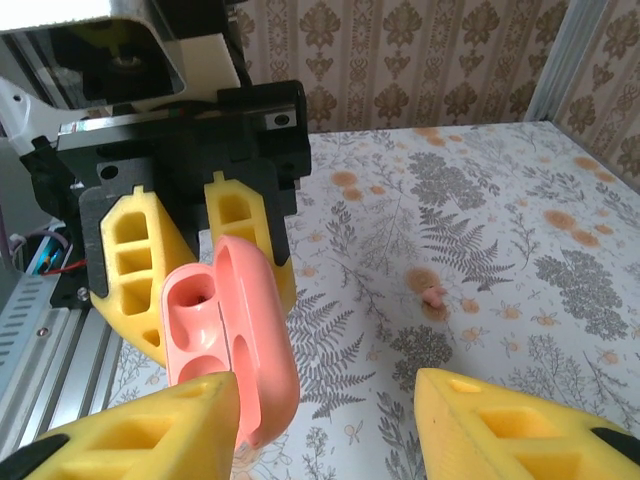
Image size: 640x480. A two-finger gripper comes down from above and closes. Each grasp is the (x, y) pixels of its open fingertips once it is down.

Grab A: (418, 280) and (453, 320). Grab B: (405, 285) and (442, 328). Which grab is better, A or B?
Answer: A

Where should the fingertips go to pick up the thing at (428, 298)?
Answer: [[413, 293], [450, 306]]

